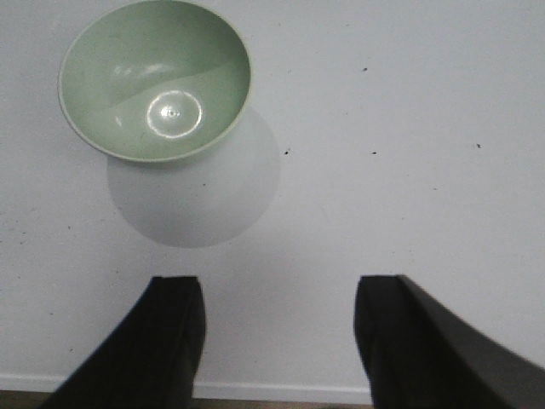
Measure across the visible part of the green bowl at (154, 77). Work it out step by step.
Actual size: about 13.3 cm
Edge pixels: (59, 80), (249, 80)
Size in pixels = 249 - 59 = 190 px
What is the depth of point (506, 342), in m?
0.295
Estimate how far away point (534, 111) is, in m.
0.361
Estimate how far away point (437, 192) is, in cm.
33.3
